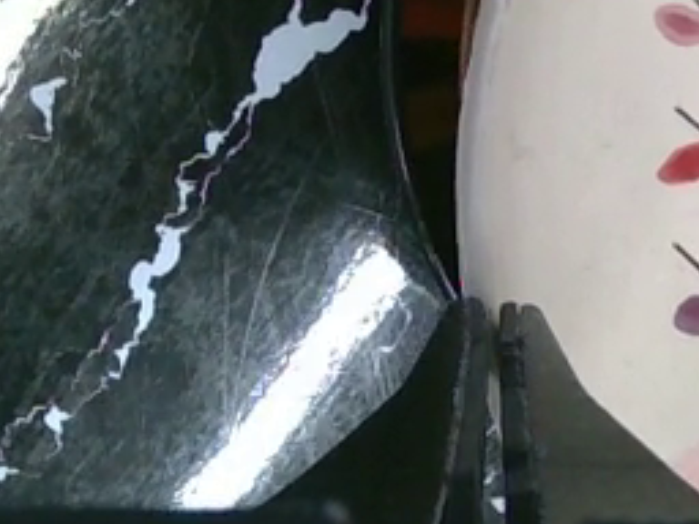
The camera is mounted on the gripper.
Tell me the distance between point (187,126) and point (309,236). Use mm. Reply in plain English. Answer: That's roughly 36 mm.
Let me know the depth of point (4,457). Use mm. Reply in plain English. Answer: That's 252 mm.
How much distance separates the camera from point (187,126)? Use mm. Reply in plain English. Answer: About 237 mm from the camera.
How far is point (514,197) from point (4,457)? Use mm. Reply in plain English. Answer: Best guess: 134 mm.
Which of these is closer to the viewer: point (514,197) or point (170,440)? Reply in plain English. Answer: Pretty sure it's point (514,197).
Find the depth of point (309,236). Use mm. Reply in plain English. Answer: About 246 mm.
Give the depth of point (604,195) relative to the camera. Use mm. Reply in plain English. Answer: Roughly 189 mm.
